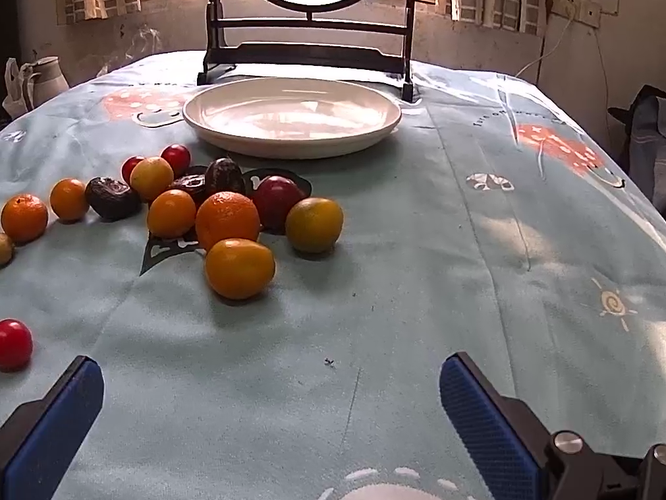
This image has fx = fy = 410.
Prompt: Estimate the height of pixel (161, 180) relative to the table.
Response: roughly 2.1 centimeters

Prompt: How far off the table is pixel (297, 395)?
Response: roughly 0.0 centimeters

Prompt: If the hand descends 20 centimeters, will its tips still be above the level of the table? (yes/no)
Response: no

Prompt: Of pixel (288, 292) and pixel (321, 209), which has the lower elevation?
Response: pixel (288, 292)

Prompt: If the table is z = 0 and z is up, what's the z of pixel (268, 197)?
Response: roughly 2.4 centimeters

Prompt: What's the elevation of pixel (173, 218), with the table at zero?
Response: roughly 1.8 centimeters

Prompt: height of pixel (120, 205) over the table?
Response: roughly 1.6 centimeters

